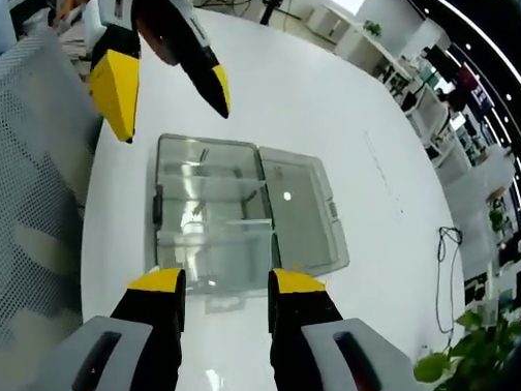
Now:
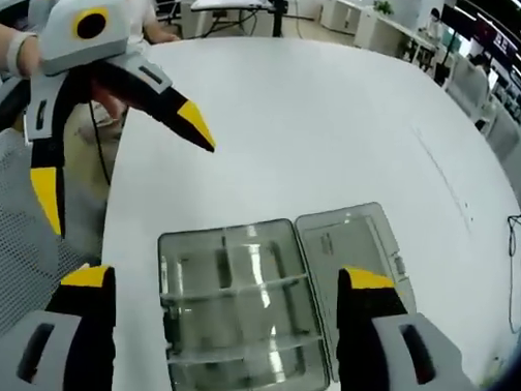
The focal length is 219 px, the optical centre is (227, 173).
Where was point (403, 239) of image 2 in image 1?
[337, 197]
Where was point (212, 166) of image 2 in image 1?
[196, 106]
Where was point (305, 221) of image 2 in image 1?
[265, 152]
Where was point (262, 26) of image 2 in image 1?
[251, 12]
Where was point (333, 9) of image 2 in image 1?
[323, 16]
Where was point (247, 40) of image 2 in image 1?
[238, 20]
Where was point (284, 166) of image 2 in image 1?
[251, 119]
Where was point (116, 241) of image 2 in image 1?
[108, 147]
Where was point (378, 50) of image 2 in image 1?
[355, 63]
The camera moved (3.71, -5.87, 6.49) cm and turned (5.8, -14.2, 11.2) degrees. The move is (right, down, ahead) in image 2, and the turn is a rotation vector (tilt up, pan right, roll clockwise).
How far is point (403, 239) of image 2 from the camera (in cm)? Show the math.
Same point in image 1: (337, 197)
Lens distortion: too large to triangulate
Estimated depth ~ 20.4 cm
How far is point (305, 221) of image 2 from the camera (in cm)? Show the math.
Same point in image 1: (265, 152)
Lens distortion: too large to triangulate
Estimated depth ~ 19.0 cm
